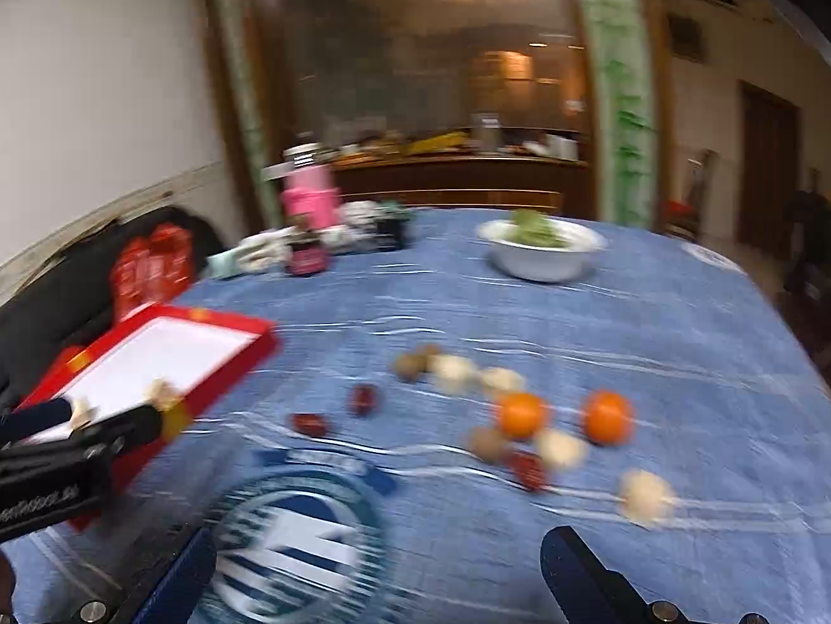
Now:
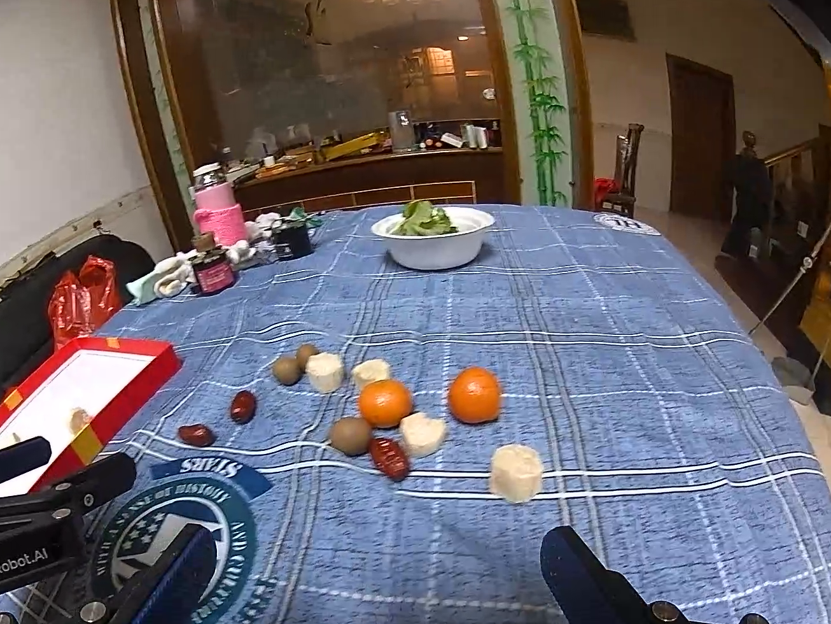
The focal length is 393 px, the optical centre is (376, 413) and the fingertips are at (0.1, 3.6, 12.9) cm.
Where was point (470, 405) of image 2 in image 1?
[603, 426]
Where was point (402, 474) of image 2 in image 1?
[541, 488]
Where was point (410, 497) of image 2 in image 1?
[551, 513]
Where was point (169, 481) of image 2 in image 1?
[281, 471]
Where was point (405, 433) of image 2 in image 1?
[540, 448]
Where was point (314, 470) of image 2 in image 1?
[451, 476]
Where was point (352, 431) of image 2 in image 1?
[488, 440]
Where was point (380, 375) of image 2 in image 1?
[514, 385]
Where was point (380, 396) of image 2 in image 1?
[523, 408]
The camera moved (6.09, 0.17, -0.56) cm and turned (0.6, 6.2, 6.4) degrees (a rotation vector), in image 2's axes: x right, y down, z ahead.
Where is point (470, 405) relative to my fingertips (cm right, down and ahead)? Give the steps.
Match in image 1: (603, 426)
Lens distortion: too large to triangulate
Estimated depth ≈ 22.8 cm
Right of the camera ≈ 5.6 cm
Down from the camera ≈ -0.5 cm
Offset = (right, down, depth) − fingertips = (5.6, -0.5, 22.8) − (0.1, 3.6, 12.9) = (5.5, -4.1, 9.9) cm
Between the fingers? no
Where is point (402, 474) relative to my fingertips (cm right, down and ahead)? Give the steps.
Match in image 1: (541, 488)
Lens distortion: too large to triangulate
Estimated depth ≈ 21.2 cm
Right of the camera = (x − centre x) × depth ÷ focal length = (402 − 376) × 21.2 ÷ 393 = 1.4 cm
Down from the camera = (y − centre y) × depth ÷ focal length = (474 − 413) × 21.2 ÷ 393 = 3.3 cm
Offset = (right, down, depth) − fingertips = (1.4, 3.3, 21.2) − (0.1, 3.6, 12.9) = (1.3, -0.3, 8.3) cm
Between the fingers? no
